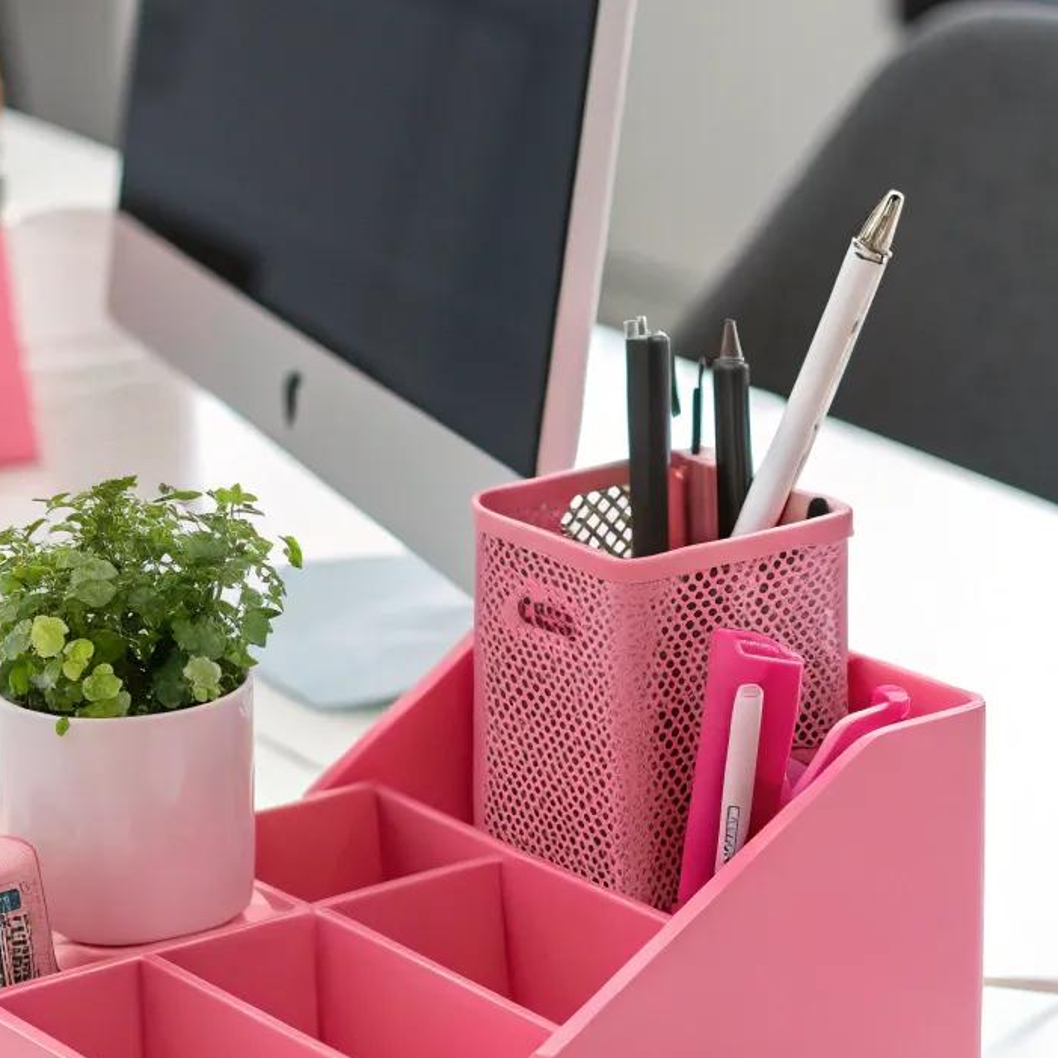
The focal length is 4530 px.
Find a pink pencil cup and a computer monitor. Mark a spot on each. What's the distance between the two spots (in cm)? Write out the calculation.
Pink pencil cup: at (628, 663), depth ~ 120.2 cm
Computer monitor: at (390, 26), depth ~ 145.6 cm
Offset in the image plane ~ 20.7 cm
Depth offset = 145.6 - 120.2 = 25.4 cm
Distance = sqrt(offset in the image plane**2 + depth offset**2) = sqrt(20.7**2 + 25.4**2) = 32.8 cm
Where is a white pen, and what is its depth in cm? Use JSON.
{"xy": [820, 369], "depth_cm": 121.4}
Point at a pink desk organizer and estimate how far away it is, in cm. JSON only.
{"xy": [426, 1027], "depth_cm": 118.0}
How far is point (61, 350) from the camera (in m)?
1.713
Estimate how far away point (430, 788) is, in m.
1.294
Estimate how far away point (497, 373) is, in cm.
137.8
